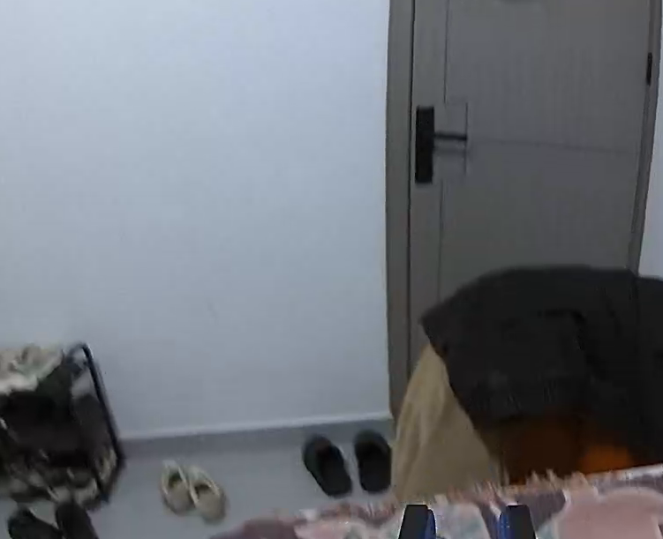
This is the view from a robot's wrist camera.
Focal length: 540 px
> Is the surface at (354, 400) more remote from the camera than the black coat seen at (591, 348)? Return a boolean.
True
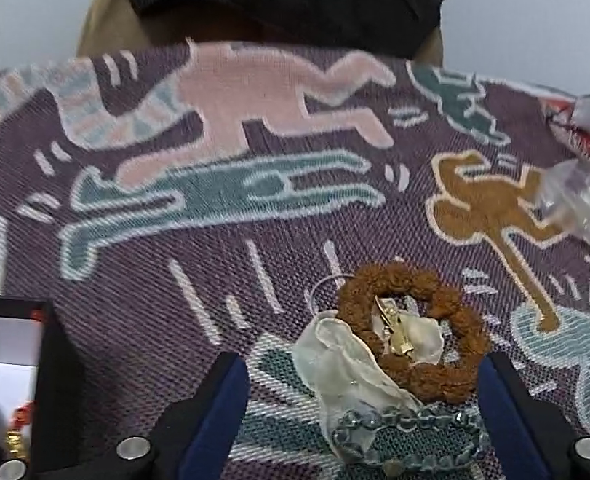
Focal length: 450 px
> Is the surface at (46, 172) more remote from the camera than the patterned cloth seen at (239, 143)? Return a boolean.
False
